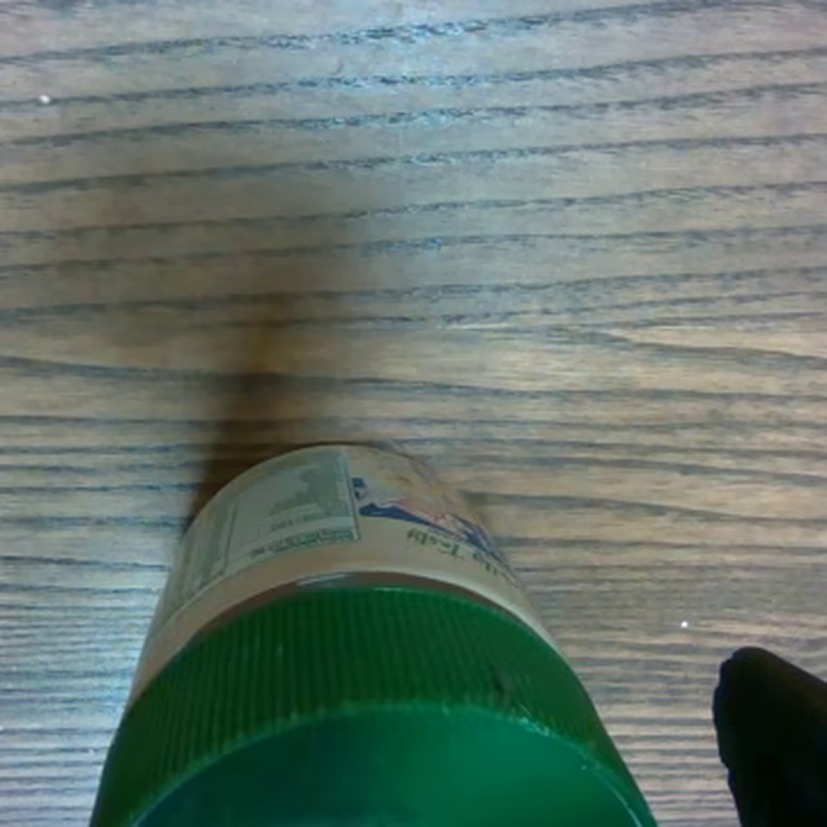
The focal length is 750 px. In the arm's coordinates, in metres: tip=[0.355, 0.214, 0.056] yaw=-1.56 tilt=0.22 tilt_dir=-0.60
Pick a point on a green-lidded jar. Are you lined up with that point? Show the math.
Green-lidded jar: at (359, 697)
Spot straight below the gripper: (325, 505)
Gap right in the picture ≈ -0.002 m
Gap up in the picture ≈ 0.010 m, ignoring height (the point only appears below the landing spot because of the viewpoint)
Picture right, in the arm's axes = (cos(yaw), sin(yaw)) = (cos(-1.56), sin(-1.56)) = (0.011, -1.000)
Picture up, in the arm's axes = (-sin(yaw), cos(yaw)) = (1.000, 0.011)
Move = gap right * picture right + gap up * picture up = -0.002 * (0.011, -1.000) + 0.010 * (1.000, 0.011) = (0.010, 0.002) m
Target = tip + move = (0.355, 0.214) + (0.010, 0.002) = (0.365, 0.216) m
Distance to move = sqrt(0.010^2 + 0.002^2) = 0.010 m
Lined up (within 0.02 m)? 0.010 < 0.02, so yes
